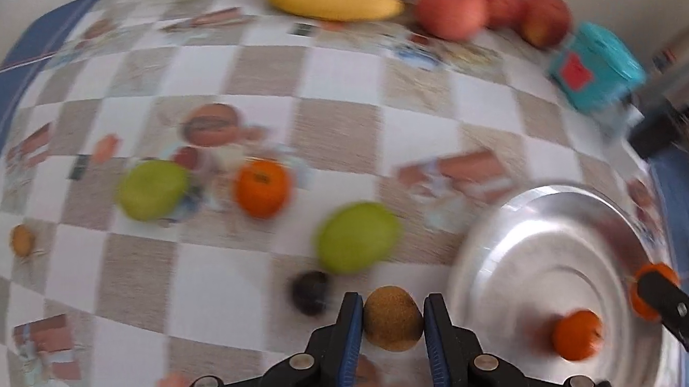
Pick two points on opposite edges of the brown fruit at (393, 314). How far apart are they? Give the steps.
True size ≈ 2.5 cm
Edges: (393, 286), (393, 351)
Size in the image = 351 - 286 = 65 px
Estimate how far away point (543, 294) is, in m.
0.220
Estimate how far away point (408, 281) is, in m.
0.202
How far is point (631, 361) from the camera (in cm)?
20.8
